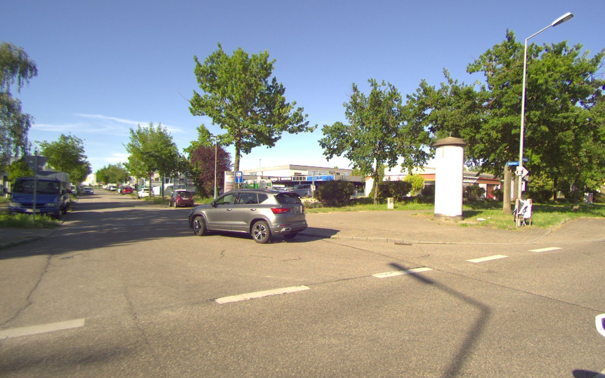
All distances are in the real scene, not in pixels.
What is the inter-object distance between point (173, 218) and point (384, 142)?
54.8ft

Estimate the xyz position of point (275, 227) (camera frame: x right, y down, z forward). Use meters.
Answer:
(-0.78, 1.09, 9.12)

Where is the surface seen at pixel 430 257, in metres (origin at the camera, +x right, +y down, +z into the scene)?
(3.07, 1.58, 7.47)

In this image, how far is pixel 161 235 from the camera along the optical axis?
10.3 meters

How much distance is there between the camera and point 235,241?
9.34 m

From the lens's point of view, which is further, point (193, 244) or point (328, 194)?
point (328, 194)

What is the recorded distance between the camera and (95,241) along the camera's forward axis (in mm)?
9017

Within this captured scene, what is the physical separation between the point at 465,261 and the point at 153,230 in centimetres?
1009

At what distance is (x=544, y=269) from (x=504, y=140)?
16.7 metres

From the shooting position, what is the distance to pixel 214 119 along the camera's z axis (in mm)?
17285

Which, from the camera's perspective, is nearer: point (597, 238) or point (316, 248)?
point (316, 248)

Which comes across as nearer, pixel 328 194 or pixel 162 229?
pixel 162 229

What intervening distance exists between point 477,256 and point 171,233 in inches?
363

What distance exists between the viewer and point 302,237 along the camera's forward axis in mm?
10321

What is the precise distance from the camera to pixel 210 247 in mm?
8271

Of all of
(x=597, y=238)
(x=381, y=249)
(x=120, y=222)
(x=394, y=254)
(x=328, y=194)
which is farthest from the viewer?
(x=328, y=194)

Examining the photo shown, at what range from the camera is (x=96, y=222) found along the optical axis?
1418 centimetres

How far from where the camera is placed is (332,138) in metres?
26.2

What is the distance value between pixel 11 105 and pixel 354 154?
26681 millimetres

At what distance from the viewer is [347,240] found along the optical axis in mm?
10263

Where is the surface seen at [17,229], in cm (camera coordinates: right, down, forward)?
(-989, 136, 1103)

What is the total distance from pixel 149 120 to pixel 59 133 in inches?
554

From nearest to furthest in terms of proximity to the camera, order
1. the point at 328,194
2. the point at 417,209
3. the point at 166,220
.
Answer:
1. the point at 166,220
2. the point at 417,209
3. the point at 328,194
